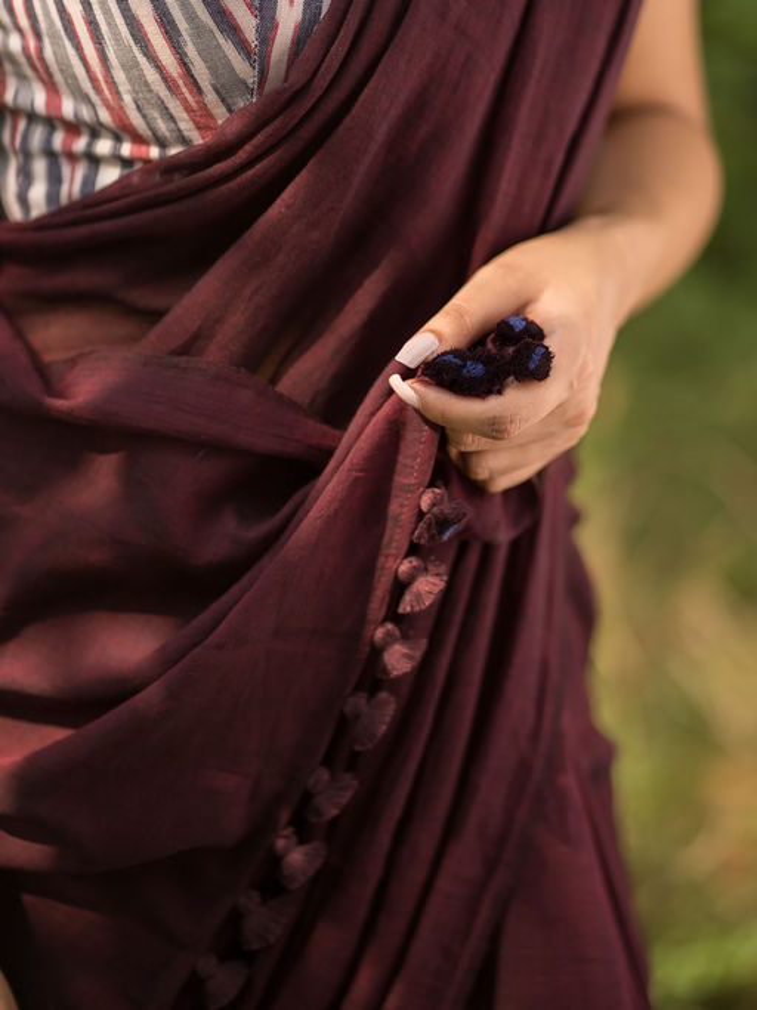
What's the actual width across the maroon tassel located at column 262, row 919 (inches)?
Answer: 0.8 in
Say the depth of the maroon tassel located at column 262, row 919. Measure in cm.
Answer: 73.1 cm
